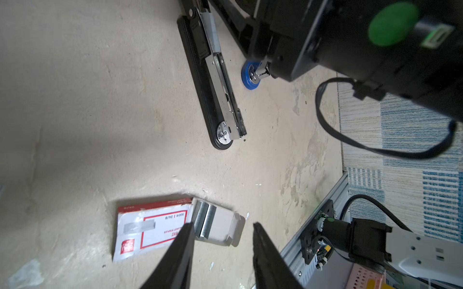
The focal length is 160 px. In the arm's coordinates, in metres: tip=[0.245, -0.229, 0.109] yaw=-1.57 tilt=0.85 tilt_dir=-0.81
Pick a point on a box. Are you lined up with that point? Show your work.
Box: at (150, 224)
Spot straight below the gripper: (165, 201)
Offset right in the image ≈ -0.013 m
Offset up in the image ≈ -0.017 m
Image right, in the arm's axes = (cos(yaw), sin(yaw)) = (cos(-1.57), sin(-1.57)) = (0.001, -1.000)
Image up, in the arm's axes = (-sin(yaw), cos(yaw)) = (1.000, 0.001)
Move = offset right × image right + offset up × image up = -0.013 × (0.001, -1.000) + (-0.017) × (1.000, 0.001) = (-0.017, 0.013) m
New position = tip + move = (0.245, -0.229) + (-0.017, 0.013) = (0.228, -0.216) m
Length of the move = √((-0.017)² + 0.013²) = 0.021 m
Lined up (within 0.02 m)? 0.021 ≥ 0.02, so no
